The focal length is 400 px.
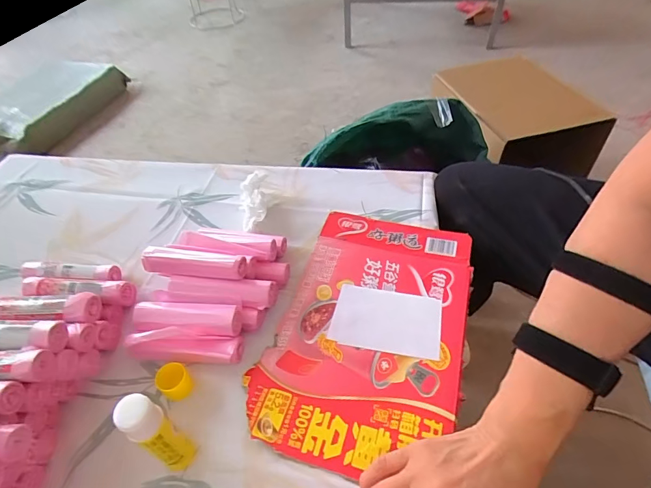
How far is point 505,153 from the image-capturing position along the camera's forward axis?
853 millimetres

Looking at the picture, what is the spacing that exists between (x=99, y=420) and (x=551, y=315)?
0.422m

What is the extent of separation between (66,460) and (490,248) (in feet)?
1.745

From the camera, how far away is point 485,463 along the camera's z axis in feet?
0.923

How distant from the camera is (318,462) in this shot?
1.187 feet

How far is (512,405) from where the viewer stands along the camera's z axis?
0.964 feet

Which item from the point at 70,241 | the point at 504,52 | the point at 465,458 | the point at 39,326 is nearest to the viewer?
the point at 465,458

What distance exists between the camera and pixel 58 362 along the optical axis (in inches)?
14.55

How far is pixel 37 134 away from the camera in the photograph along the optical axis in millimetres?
1510

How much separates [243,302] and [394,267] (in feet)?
0.625

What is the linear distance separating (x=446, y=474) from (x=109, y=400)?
33.5 cm

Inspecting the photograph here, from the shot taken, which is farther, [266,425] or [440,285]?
[440,285]

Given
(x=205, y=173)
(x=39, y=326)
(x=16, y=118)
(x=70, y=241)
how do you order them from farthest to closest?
1. (x=16, y=118)
2. (x=205, y=173)
3. (x=70, y=241)
4. (x=39, y=326)

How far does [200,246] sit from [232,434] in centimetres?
21.0

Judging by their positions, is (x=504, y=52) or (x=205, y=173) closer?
(x=205, y=173)

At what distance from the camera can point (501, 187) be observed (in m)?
0.530

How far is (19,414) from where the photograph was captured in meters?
0.351

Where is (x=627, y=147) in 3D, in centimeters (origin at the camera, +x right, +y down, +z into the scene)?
(100.1, -32.0, 133.5)

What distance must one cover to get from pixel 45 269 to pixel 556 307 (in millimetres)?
555

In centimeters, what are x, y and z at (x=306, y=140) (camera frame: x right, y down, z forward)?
(-6.9, -37.3, 144.7)

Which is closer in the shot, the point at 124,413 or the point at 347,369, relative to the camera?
the point at 124,413

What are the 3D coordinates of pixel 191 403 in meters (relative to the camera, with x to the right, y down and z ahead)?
(-0.135, 0.161, 0.406)

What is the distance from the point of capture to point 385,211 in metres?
0.577
